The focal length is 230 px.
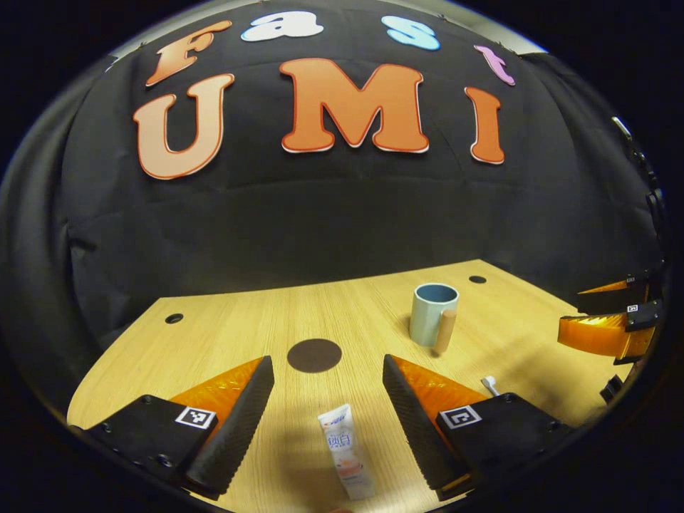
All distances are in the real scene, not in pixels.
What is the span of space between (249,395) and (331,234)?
1.733 ft

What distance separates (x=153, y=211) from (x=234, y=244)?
0.288 metres

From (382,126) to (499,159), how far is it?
0.437 metres

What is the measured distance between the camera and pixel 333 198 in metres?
0.562

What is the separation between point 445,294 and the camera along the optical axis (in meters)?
0.346

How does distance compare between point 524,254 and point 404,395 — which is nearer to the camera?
point 404,395

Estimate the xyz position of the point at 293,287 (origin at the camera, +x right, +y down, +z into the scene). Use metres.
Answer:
(-0.126, 0.092, 0.582)

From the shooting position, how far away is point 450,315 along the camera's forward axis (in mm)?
271

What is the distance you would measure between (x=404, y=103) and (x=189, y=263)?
31.83 inches

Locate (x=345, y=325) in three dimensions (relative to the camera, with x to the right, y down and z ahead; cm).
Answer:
(0.7, 14.7, 41.1)

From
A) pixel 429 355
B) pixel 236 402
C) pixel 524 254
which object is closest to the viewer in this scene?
pixel 236 402

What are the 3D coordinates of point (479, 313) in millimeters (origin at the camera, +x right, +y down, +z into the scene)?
(287, 131, 396)

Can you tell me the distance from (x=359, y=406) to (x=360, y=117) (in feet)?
2.240

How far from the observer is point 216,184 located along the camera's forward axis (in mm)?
496

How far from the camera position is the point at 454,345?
12.61 inches

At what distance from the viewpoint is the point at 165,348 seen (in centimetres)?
31.7

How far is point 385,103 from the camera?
485 mm

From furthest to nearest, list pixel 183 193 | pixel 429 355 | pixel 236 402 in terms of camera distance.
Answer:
pixel 183 193 → pixel 429 355 → pixel 236 402

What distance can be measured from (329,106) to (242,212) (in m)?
0.391

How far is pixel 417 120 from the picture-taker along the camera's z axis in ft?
1.637

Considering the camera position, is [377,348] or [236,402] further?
[377,348]

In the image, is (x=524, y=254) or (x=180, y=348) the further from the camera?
(x=524, y=254)

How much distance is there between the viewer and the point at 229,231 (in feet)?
1.784
